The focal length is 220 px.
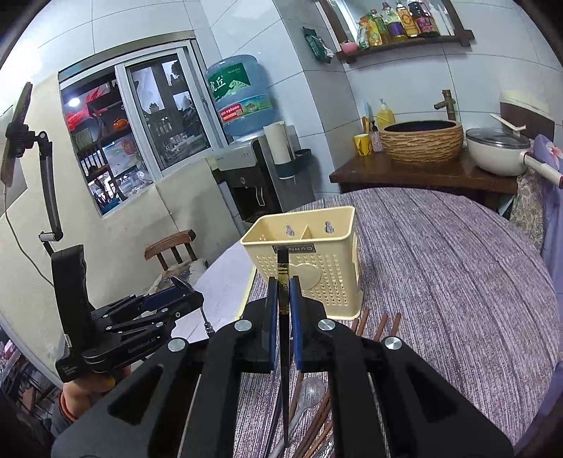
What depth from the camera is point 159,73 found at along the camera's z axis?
0.80 metres

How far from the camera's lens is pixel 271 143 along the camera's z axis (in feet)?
2.67

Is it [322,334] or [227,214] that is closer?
[322,334]

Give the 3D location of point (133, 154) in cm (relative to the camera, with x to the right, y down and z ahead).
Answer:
(-77.1, -37.8, 88.2)

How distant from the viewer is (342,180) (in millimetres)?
874

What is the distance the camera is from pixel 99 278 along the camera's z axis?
689mm

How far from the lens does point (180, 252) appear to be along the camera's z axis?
0.90 metres

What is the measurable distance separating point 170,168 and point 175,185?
9.7 centimetres

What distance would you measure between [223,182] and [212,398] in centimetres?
113.8

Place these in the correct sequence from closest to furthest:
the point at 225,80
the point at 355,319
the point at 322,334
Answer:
the point at 322,334 < the point at 355,319 < the point at 225,80

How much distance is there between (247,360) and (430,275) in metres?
0.35

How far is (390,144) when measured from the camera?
700mm

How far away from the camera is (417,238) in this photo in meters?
0.38

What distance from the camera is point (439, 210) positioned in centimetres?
42.2

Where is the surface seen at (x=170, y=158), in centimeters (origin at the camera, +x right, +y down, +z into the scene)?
(-56.5, -35.0, 94.8)

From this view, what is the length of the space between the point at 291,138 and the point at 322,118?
7.11 inches

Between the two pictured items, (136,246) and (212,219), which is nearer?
(136,246)

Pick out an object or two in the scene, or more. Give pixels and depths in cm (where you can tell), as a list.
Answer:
- pale translucent spoon (310,391): 21.1 cm
- single black chopstick (282,278)
